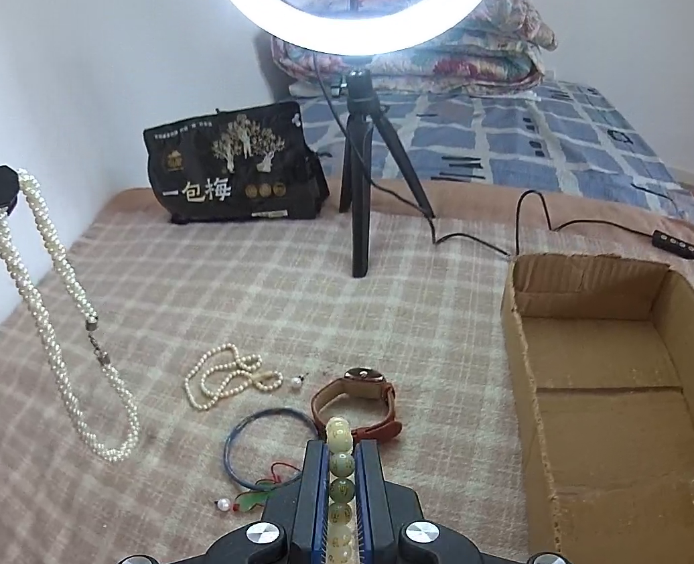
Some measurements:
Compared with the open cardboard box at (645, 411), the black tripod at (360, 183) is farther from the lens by 15.7cm.
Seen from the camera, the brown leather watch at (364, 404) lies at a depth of 28.8cm.
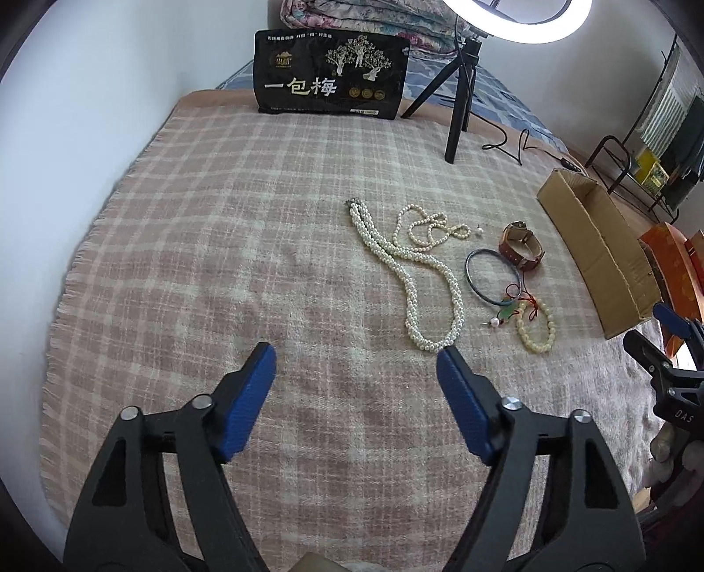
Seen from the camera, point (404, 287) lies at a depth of 23.3cm.
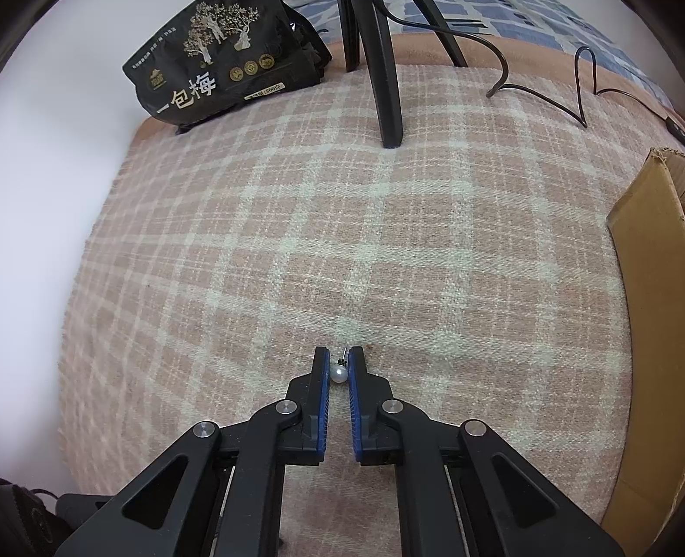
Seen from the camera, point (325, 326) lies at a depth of 12.9cm.
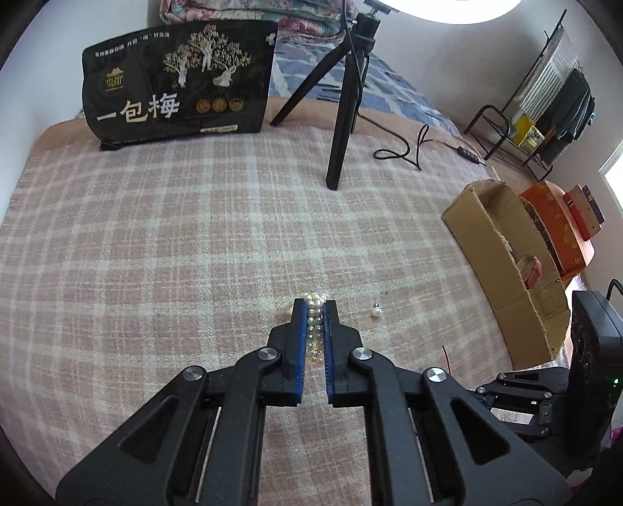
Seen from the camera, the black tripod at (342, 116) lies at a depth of 22.1cm.
